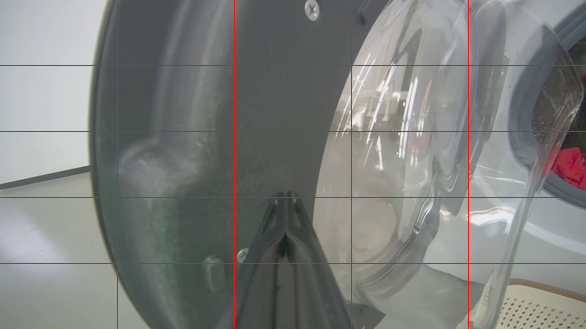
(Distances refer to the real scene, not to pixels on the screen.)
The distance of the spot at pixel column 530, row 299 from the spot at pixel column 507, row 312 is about 59 mm.
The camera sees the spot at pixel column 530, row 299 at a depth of 425 mm.
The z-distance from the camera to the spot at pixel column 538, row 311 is 424 mm.
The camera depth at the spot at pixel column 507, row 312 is 460 mm.
